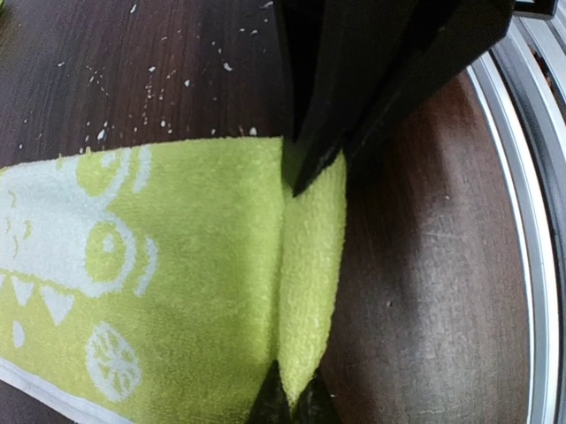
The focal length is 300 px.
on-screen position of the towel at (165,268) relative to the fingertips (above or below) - above
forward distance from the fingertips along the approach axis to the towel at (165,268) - 0.025 meters
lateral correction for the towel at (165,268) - left
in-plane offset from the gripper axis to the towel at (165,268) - 0.049 meters to the left / 0.027 meters up
